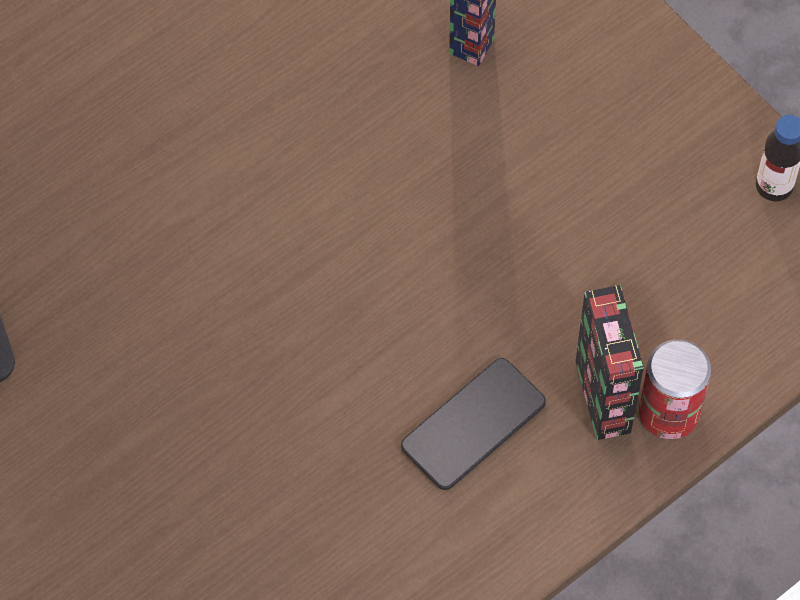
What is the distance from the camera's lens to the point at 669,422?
260.9 cm

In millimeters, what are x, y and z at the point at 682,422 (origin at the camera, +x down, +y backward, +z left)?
(129, -2611, -298)

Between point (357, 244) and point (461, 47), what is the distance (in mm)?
268

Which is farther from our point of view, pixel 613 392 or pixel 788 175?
pixel 788 175

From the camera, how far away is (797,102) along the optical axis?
3.68m

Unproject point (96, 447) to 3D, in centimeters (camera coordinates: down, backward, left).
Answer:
(15.9, -265.8, 32.6)

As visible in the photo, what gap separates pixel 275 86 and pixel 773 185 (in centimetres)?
58.0

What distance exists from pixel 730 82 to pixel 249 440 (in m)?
0.70

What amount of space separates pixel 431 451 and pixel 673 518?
844 mm

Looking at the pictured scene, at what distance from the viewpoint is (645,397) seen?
2605 mm

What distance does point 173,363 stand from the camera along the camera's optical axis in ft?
8.86

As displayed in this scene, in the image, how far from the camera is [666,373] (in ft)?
8.38

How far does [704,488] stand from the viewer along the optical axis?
11.224 feet

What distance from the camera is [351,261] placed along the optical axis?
275.1 centimetres

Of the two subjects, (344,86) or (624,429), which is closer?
(624,429)

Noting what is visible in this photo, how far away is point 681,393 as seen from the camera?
8.355ft
